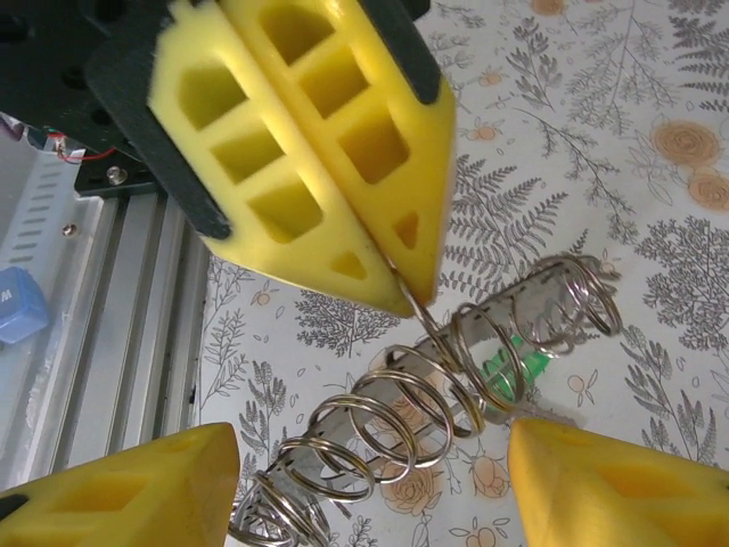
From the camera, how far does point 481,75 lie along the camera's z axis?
0.345 meters

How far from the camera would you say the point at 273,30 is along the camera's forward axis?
73mm

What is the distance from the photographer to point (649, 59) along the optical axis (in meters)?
0.334

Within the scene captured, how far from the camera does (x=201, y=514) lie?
75 mm

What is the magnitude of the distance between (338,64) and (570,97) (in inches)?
12.15

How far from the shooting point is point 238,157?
77mm

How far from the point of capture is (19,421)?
249mm

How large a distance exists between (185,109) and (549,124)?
298 mm

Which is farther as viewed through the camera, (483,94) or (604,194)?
(483,94)

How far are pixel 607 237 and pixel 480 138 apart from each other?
109 millimetres

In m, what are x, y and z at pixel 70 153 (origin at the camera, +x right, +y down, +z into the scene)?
(-0.232, -0.093, 0.342)

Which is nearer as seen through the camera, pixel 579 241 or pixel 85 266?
pixel 579 241

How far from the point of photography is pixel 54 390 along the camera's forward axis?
0.838 ft

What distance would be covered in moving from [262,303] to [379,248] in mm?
204

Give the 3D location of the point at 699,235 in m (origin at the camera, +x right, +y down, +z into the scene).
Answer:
(0.196, -0.022, 0.259)

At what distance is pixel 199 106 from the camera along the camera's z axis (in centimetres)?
7.6

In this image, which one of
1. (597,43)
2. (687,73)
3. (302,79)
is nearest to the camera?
(302,79)
